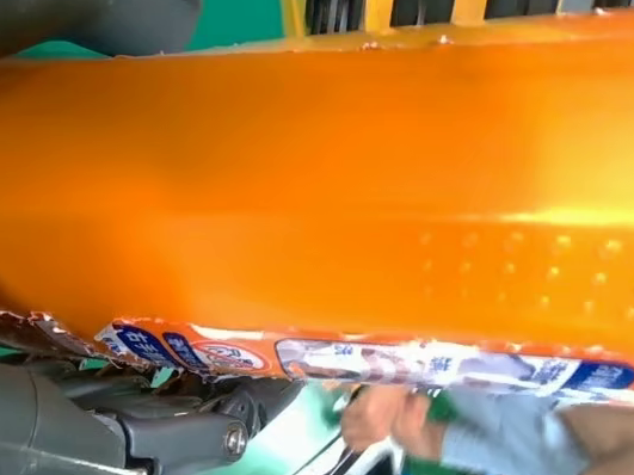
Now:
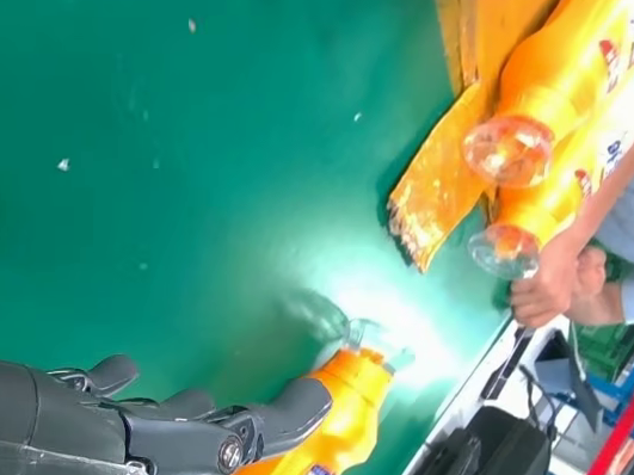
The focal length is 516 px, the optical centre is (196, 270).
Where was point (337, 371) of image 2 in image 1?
hidden
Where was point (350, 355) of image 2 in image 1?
hidden
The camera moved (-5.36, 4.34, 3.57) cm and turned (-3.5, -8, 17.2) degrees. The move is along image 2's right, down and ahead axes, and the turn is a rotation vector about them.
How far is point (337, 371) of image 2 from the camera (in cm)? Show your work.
In image 1: hidden, so can't triangulate
Depth ≈ 38.4 cm
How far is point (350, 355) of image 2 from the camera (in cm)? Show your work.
In image 1: hidden, so can't triangulate
Depth ≈ 39.2 cm
